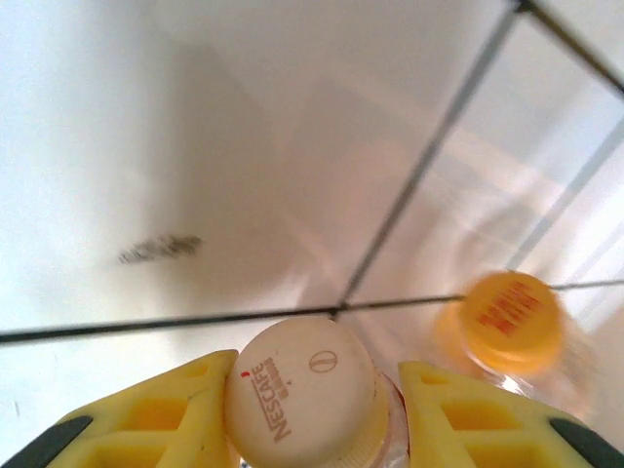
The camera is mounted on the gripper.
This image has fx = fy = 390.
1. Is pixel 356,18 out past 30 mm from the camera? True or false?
True
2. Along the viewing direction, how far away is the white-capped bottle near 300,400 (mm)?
74
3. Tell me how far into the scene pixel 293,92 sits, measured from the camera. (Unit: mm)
76
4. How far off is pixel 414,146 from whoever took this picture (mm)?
101
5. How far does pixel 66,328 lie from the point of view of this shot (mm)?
84
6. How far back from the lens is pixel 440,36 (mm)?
84
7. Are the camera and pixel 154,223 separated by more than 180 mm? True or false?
False
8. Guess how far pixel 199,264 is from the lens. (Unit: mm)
91
